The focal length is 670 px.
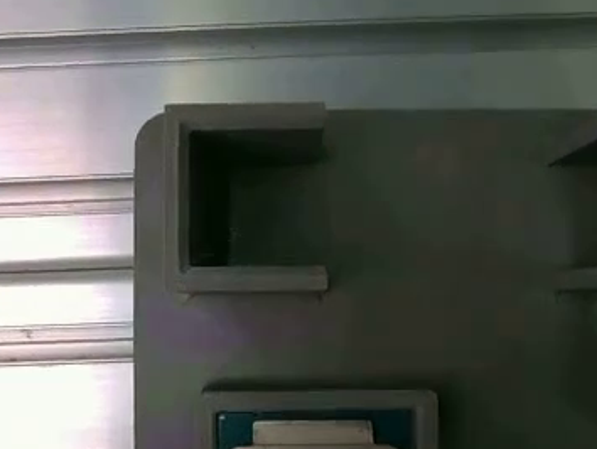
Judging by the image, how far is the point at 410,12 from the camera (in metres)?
0.185

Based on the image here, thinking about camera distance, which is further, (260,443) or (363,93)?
(363,93)

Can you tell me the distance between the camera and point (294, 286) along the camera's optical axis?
5.33 inches

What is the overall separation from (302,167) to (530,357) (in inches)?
3.01

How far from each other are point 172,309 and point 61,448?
4.9 cm

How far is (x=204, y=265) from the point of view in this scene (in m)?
0.147

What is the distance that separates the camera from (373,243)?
173mm

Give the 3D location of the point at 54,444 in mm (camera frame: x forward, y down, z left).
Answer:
(173, 59, 65)

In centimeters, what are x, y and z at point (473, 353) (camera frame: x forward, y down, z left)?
(17.1, 3.3, -4.5)

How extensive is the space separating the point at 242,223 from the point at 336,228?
2.4cm

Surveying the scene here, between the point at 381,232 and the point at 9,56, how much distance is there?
112mm

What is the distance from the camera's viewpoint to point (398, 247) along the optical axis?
17.3 centimetres

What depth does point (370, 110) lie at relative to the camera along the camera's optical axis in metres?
0.177

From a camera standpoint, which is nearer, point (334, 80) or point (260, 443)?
point (260, 443)

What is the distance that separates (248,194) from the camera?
0.571 feet

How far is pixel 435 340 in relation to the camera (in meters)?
0.171
